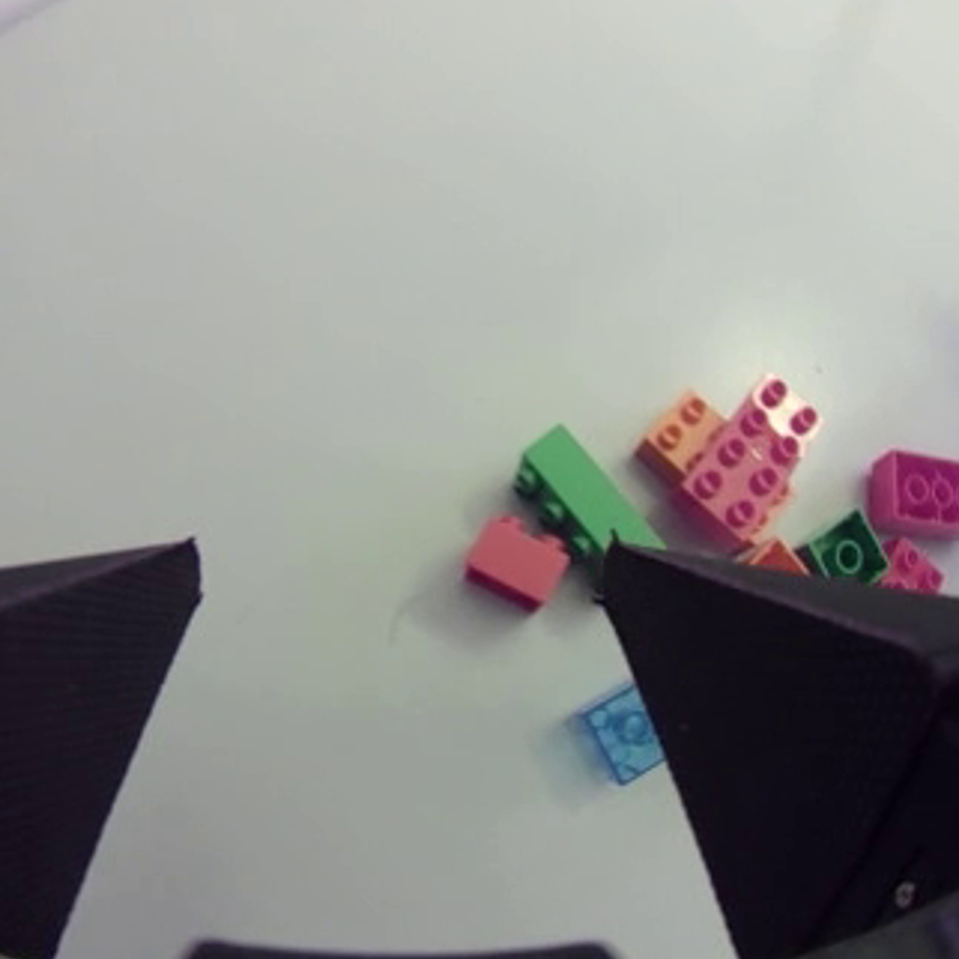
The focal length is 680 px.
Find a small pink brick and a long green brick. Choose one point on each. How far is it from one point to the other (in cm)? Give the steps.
Small pink brick: at (927, 494), depth ≈ 22.5 cm
Long green brick: at (584, 509), depth ≈ 22.9 cm
Offset across the image ≈ 16.5 cm
Depth offset = 22.9 - 22.5 = 0.4 cm
Straight-line distance = sqrt(offset across the image^2 + depth offset^2) = sqrt(16.5^2 + 0.4^2) = 16.5 cm
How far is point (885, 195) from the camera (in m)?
0.317
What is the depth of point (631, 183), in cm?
32.7
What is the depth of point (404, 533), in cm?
26.2
